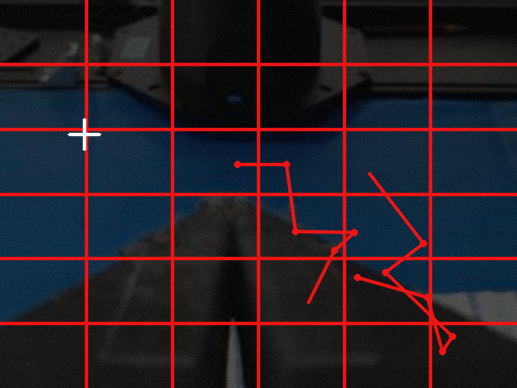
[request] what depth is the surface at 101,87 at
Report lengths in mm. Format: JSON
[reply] {"result_mm": 855}
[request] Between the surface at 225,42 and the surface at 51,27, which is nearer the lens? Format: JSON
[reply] {"result": "surface at 225,42"}
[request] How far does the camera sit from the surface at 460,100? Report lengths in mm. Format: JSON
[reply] {"result_mm": 857}
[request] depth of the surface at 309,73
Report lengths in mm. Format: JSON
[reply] {"result_mm": 829}
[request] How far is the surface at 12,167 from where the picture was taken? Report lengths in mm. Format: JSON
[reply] {"result_mm": 743}
